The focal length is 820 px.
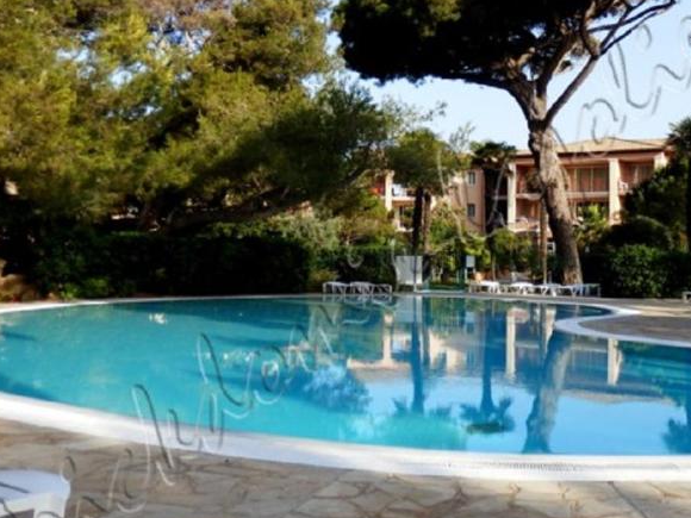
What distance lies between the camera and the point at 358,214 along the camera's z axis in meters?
31.6

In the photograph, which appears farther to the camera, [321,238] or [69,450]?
[321,238]

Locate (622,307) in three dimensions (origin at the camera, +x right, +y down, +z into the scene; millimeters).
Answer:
(6715, 1189, 19387)

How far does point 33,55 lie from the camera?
62.1ft

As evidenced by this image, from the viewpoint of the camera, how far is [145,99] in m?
22.0

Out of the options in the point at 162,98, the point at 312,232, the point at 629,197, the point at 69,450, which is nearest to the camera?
the point at 69,450

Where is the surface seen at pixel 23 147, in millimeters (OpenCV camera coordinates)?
(-6653, -2340, 17898)

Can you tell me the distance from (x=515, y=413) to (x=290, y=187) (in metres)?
14.3

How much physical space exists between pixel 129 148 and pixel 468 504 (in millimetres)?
18569

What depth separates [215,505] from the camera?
4.44 metres

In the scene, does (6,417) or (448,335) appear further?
(448,335)

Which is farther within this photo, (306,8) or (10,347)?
(306,8)

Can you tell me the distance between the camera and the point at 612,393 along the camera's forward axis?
970 centimetres

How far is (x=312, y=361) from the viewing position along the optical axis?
12627 millimetres

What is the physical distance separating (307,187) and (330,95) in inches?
103

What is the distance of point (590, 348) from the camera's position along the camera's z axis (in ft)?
42.6

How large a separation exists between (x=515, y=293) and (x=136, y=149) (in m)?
11.7

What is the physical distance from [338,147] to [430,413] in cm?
1334

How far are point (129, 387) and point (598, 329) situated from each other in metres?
8.33

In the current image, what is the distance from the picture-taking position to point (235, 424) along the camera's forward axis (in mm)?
8203

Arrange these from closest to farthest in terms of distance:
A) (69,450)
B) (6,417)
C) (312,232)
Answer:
(69,450), (6,417), (312,232)

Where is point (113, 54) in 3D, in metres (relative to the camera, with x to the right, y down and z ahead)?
(-6.18, -5.53, 22.84)

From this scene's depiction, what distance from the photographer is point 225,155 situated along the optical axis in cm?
2183
